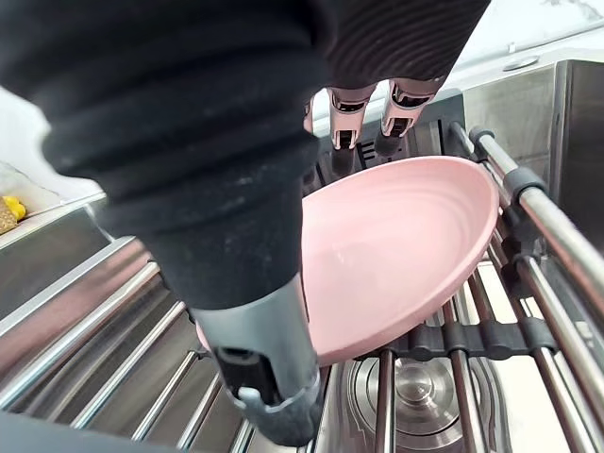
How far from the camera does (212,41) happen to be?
3.4 cm

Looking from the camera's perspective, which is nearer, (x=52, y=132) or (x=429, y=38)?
(x=52, y=132)

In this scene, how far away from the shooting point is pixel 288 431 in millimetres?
60

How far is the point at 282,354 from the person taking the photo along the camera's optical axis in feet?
0.181

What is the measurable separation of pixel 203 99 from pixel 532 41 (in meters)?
0.480

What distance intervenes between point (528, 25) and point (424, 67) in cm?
41.7

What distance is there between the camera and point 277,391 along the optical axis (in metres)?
0.056

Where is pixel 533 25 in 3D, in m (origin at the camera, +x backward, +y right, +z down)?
(-0.334, 0.284, -0.253)

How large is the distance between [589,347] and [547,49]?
0.413 meters

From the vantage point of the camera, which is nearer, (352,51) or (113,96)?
(113,96)

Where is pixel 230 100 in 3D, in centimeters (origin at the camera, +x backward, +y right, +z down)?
(-3.8, -0.8, -1.8)

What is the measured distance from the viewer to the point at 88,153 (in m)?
0.038

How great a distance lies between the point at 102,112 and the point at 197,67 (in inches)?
0.52

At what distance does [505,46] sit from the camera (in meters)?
0.350

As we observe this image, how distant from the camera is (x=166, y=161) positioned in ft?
0.129

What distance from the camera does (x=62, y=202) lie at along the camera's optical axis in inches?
24.19

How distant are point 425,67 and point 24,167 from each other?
84.6 centimetres

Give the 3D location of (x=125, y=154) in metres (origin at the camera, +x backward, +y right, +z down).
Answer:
(-0.038, -0.023, -0.011)

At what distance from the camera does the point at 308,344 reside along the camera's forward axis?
0.060m

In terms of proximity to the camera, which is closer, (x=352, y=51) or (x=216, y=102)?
(x=216, y=102)

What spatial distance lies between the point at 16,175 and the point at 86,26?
0.859 meters
